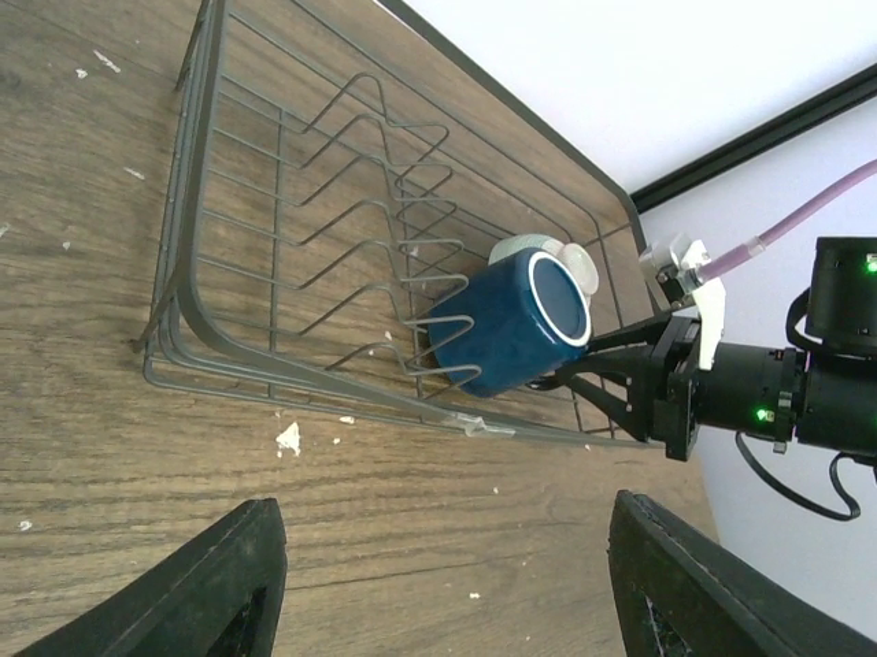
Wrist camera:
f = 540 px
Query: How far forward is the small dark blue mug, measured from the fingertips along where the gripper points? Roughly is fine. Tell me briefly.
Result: I'd say 24 cm.
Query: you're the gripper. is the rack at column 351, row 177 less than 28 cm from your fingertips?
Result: No
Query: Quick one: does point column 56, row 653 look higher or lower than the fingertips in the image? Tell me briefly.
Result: In the image, point column 56, row 653 appears lower than the fingertips.
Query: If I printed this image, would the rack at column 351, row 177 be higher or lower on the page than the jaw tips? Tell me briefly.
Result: In the image, the rack at column 351, row 177 appears higher than the jaw tips.
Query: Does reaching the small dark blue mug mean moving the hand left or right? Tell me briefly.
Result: Going by the photo, right.
